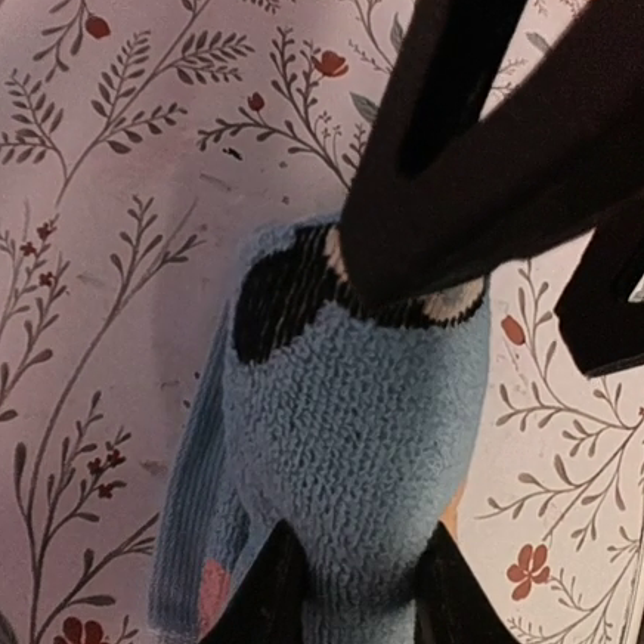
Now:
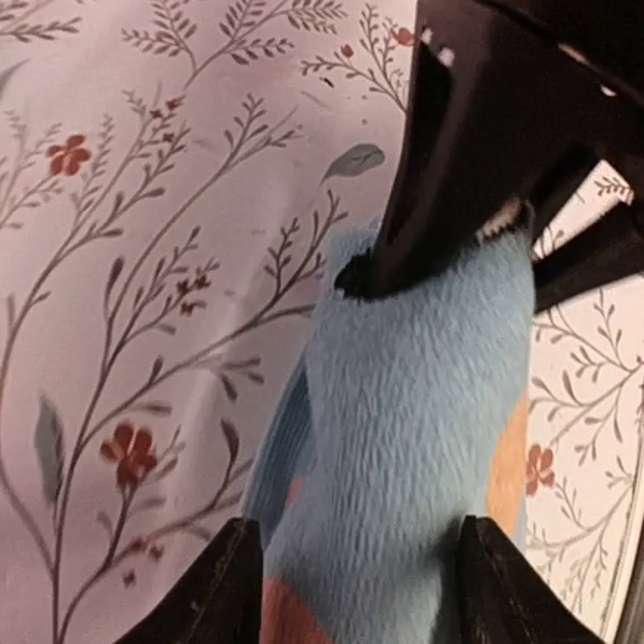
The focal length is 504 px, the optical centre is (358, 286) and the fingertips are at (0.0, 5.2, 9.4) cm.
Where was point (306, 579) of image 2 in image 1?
out of view
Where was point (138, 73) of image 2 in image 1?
[1, 195]
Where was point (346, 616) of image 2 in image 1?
out of view
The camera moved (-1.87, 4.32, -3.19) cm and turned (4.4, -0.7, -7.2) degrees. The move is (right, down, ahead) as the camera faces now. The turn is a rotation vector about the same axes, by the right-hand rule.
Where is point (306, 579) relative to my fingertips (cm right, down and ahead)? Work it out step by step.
Same point in image 1: out of view, so can't triangulate
Depth ≈ 8.7 cm
Right of the camera ≈ -1.0 cm
Down from the camera ≈ 5.8 cm
From the fingertips = (right, down, depth) - fingertips = (-1.0, 5.8, 8.7) - (0.0, 5.2, 9.4) = (-1.0, 0.6, -0.7) cm
Between the fingers? yes
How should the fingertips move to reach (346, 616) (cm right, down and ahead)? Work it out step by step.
Same point in image 1: out of view, so can't triangulate
Depth ≈ 8.1 cm
Right of the camera ≈ -0.2 cm
Down from the camera ≈ 6.2 cm
From the fingertips = (right, down, depth) - fingertips = (-0.2, 6.2, 8.1) - (0.0, 5.2, 9.4) = (-0.2, 1.0, -1.3) cm
Between the fingers? yes
